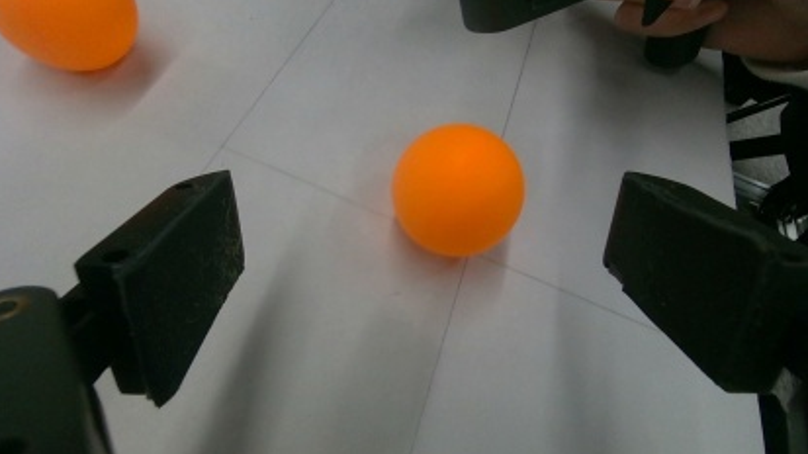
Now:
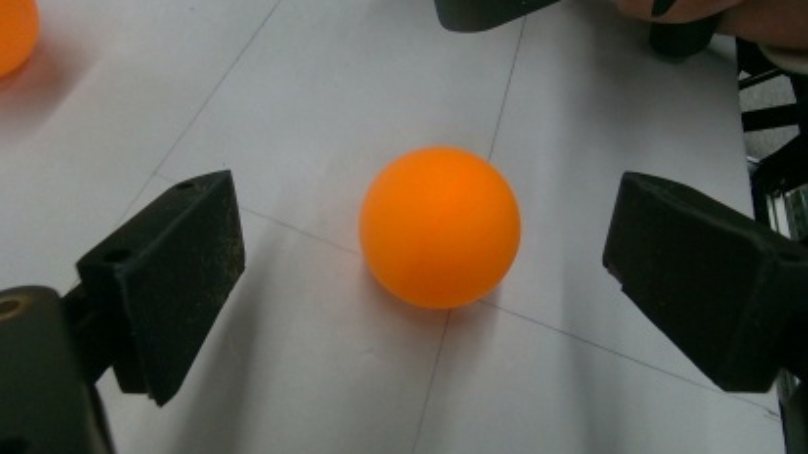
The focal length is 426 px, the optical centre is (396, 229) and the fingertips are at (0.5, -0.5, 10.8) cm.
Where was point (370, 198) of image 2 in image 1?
[402, 163]
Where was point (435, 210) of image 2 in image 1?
[455, 170]
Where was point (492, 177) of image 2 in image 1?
[503, 149]
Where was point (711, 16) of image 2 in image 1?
[697, 30]
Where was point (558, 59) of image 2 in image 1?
[562, 68]
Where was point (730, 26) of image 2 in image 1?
[715, 40]
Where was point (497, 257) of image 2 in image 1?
[504, 216]
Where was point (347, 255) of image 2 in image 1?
[379, 217]
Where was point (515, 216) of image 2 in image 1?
[520, 184]
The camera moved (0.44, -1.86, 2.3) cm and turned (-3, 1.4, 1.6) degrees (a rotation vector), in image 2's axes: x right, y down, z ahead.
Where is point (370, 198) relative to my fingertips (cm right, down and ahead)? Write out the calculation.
In image 1: (402, 163)
Lens distortion: small
Corrected for the turn = (402, 163) rotated by (3, -1.4, -1.6) degrees = (389, 140)
Disparity in y = 140 - 198 = -58 px
Pixels from centre = 140 - 229 = -89 px
Depth = (focal length * move down - pixels from centre * move ahead) / disparity = (426 * (-1.86) - (-89) * 2.3) / (-58) = (-792.36 - (-204.7)) / (-58) = -587.66 / (-58) = 10.1 cm
Right of the camera = (x - centre x) * depth / focal length = (370 - 396) * 10.1 / 426 = -0.6 cm
Down from the camera = (y - centre y) * depth / focal length = (198 - 229) * 10.1 / 426 = -0.7 cm
Offset = (right, down, depth) - fingertips = (-0.6, -0.7, 10.1) - (0.5, -0.5, 10.8) = (-1.1, -0.2, -0.7) cm
Between the fingers? yes
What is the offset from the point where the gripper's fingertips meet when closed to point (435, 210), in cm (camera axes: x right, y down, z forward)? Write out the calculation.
In image 1: (455, 170)
Lens distortion: small
Corrected for the turn = (455, 170) rotated by (3, -1.4, -1.6) degrees = (443, 146)
Disparity in y = 146 - 210 = -64 px
Pixels from centre = 146 - 229 = -83 px
Depth = (focal length * move down - pixels from centre * move ahead) / disparity = (426 * (-1.86) - (-83) * 2.3) / (-64) = (-792.36 - (-190.9)) / (-64) = -601.46 / (-64) = 9.4 cm
Right of the camera = (x - centre x) * depth / focal length = (435 - 396) * 9.4 / 426 = 0.9 cm
Down from the camera = (y - centre y) * depth / focal length = (210 - 229) * 9.4 / 426 = -0.4 cm
Offset = (right, down, depth) - fingertips = (0.9, -0.4, 9.4) - (0.5, -0.5, 10.8) = (0.4, 0.1, -1.4) cm
Between the fingers? yes
